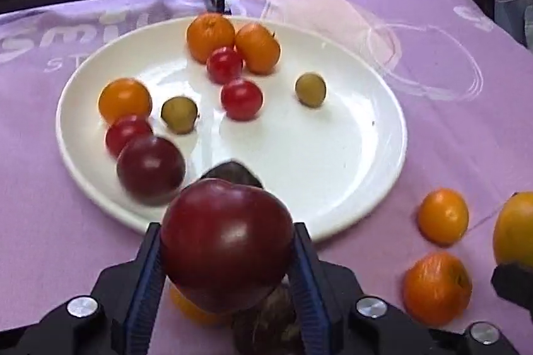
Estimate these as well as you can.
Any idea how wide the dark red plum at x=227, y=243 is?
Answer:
3.6 centimetres
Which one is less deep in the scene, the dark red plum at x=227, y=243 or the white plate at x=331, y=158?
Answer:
The dark red plum
